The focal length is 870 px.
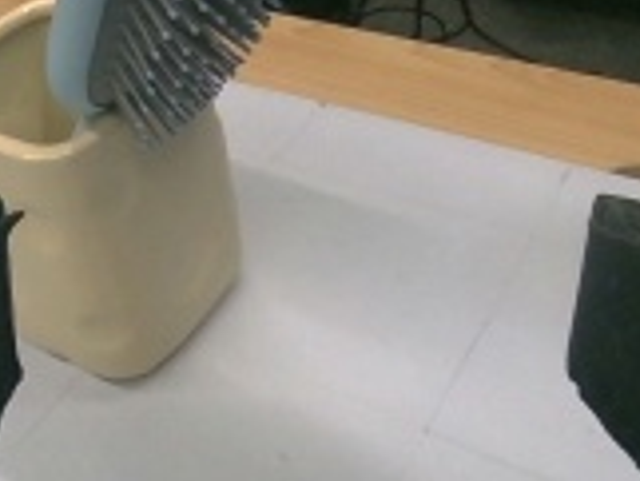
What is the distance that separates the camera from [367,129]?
16.10 inches

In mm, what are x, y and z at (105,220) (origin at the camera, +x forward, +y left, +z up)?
(251, 64, 6)

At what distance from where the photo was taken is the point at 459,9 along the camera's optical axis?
1777mm

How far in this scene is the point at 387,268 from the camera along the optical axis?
0.341 metres

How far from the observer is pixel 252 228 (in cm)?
36.3

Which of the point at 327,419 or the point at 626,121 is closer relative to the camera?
the point at 327,419

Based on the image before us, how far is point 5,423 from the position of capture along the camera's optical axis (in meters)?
0.296

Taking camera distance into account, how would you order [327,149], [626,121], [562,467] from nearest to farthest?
[562,467], [327,149], [626,121]

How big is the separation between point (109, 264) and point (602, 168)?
9.58 inches

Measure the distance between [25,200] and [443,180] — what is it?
0.630ft

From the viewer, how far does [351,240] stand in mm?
354

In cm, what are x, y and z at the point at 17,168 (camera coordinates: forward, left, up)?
(23.6, 8.5, 2.0)

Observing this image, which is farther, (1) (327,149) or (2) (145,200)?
(1) (327,149)

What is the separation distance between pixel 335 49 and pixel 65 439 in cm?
28.7

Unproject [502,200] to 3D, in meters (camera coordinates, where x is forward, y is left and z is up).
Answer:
(0.365, -0.074, 0.016)

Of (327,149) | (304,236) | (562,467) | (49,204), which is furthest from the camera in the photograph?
(327,149)

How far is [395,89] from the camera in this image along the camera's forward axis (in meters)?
0.463

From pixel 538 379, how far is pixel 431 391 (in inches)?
1.41

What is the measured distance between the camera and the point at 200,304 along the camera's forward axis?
312mm

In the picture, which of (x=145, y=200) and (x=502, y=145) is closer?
(x=145, y=200)

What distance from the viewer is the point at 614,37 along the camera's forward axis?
5.445 feet
